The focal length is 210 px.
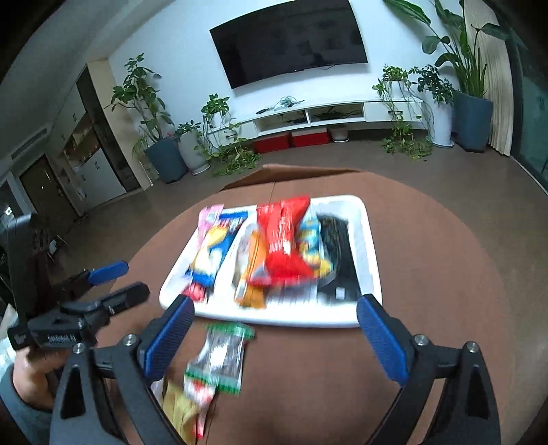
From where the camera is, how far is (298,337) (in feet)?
0.662

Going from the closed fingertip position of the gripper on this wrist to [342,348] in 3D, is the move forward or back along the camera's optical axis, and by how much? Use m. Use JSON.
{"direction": "forward", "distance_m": 0.049}

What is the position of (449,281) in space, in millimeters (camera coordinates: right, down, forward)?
(205, 53, 181)

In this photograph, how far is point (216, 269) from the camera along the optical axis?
0.261m

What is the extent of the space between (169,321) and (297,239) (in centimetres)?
18.6

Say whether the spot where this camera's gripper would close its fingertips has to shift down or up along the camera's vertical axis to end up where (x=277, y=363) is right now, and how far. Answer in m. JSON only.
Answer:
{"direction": "down", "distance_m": 0.092}

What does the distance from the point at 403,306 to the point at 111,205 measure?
389.0 centimetres

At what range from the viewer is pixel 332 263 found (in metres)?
0.224

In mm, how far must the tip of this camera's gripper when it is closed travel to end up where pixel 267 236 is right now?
110

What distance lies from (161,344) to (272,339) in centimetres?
16.4

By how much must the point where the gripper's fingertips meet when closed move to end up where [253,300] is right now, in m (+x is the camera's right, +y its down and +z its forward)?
(-0.026, 0.035, 0.097)

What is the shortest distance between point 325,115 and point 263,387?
1.996 metres

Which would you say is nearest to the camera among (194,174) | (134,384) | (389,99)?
(134,384)

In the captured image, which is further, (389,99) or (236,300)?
(389,99)

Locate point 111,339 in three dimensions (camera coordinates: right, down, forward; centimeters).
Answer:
(-29.5, 18.5, 25.7)

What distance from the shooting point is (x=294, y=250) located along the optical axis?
0.216m

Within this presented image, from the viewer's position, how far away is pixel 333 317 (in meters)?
0.182

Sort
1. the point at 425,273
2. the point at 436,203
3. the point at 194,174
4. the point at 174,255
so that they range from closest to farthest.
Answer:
1. the point at 425,273
2. the point at 436,203
3. the point at 174,255
4. the point at 194,174

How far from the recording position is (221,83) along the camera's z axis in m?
1.643

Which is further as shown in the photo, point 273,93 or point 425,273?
point 273,93

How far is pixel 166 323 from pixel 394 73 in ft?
6.401

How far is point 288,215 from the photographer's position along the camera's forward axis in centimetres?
23.8

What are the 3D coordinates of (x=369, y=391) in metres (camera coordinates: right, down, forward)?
(0.084, 0.138, 0.136)

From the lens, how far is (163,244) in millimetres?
434

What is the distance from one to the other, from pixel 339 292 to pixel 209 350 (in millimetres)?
154

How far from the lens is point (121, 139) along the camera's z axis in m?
2.038
